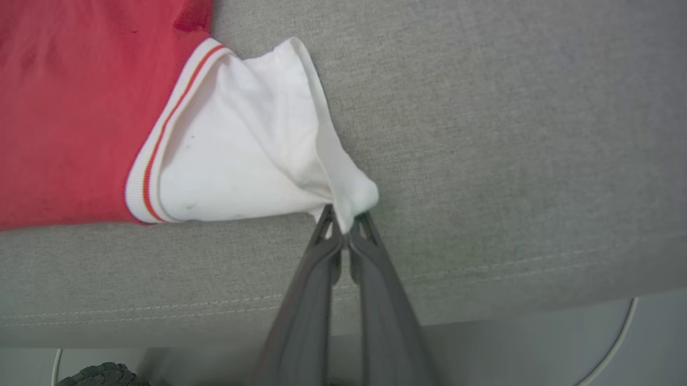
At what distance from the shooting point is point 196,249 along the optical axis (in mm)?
161

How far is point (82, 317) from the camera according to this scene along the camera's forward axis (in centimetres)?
16.8

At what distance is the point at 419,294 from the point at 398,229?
0.037 meters

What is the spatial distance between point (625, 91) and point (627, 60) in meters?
0.018

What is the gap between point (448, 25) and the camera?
0.463ft

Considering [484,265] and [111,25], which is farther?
[111,25]

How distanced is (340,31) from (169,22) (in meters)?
0.109

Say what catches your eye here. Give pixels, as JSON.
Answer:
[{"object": "white cable", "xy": [622, 334]}]

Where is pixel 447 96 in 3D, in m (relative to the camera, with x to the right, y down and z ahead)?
(0.055, -0.048, 0.136)

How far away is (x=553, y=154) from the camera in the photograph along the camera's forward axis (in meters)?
0.127

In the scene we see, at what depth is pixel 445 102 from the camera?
0.136m

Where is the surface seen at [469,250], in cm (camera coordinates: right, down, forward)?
(6.6, 3.2, 13.6)

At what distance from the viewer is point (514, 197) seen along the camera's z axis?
13.1 centimetres

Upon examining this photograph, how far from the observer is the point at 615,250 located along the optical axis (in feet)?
0.410

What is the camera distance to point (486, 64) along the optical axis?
13.5 centimetres

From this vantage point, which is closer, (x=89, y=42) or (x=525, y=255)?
(x=525, y=255)

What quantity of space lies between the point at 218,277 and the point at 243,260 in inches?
0.80
